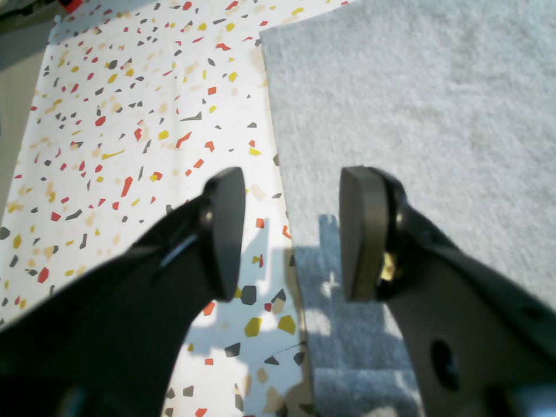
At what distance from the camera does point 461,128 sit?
0.696ft

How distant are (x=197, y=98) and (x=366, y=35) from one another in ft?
0.558

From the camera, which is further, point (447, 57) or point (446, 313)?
point (447, 57)

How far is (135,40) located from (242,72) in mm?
176

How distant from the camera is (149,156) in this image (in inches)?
12.34

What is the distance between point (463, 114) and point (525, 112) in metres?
0.037

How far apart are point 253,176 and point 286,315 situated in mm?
114

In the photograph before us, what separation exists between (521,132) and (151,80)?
0.349 meters

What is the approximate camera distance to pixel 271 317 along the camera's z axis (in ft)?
0.708

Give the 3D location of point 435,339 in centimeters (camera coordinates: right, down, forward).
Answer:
(3.7, 3.1, 7.1)

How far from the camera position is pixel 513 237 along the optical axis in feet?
0.576

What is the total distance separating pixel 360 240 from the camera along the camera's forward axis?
0.274 feet

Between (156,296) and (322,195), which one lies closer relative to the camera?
(156,296)

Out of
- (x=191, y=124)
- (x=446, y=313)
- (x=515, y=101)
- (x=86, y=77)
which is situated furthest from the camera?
(x=86, y=77)

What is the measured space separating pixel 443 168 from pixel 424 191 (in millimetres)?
21

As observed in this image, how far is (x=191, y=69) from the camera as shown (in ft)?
1.107

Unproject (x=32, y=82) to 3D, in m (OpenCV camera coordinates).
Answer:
(-0.327, -0.168, 0.442)

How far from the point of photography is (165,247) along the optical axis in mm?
78

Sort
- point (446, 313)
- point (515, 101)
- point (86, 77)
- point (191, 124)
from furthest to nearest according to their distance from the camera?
point (86, 77) > point (191, 124) > point (515, 101) > point (446, 313)

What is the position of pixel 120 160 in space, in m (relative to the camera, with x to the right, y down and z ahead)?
(-0.157, -0.048, 0.326)

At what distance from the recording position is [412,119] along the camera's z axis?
0.229 m

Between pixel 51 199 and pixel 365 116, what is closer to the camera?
pixel 365 116

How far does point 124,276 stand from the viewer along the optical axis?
66 millimetres
